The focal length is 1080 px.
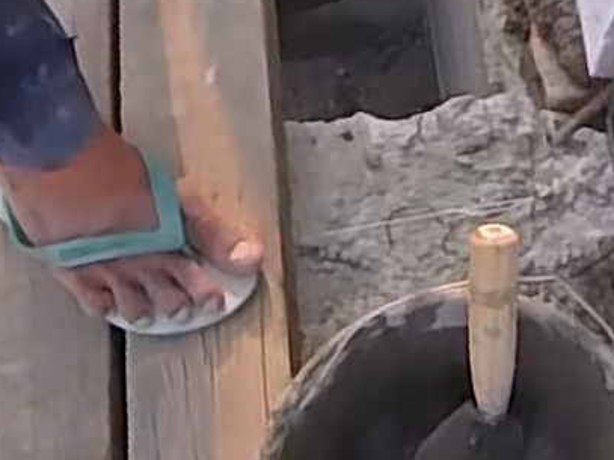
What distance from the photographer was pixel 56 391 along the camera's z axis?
0.788m

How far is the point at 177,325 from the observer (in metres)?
0.777

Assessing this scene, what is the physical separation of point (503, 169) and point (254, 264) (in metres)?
0.236

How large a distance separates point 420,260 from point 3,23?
360mm

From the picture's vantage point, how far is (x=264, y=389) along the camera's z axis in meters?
0.764

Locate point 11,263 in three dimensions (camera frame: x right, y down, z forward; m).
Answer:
(-0.214, 0.025, 0.822)

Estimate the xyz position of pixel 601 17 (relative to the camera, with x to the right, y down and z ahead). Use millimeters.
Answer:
(225, -164, 810)

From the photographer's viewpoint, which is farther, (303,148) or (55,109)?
(303,148)

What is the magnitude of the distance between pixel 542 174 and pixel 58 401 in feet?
1.359

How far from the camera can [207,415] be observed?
0.763 meters

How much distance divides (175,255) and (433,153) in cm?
25.3

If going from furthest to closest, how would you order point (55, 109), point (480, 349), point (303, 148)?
point (303, 148) → point (55, 109) → point (480, 349)

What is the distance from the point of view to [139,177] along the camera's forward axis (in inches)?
30.39

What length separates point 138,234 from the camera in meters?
0.761

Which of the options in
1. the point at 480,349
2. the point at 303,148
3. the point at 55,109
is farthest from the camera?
the point at 303,148

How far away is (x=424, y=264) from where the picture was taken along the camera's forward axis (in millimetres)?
873

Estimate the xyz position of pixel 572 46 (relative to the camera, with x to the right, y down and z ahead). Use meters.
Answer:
(0.221, -0.154, 0.882)

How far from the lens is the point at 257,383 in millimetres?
767

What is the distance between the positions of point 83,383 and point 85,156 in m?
0.160

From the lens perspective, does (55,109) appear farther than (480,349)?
Yes

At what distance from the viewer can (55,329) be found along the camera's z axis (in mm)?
805

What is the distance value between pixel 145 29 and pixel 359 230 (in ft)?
0.761
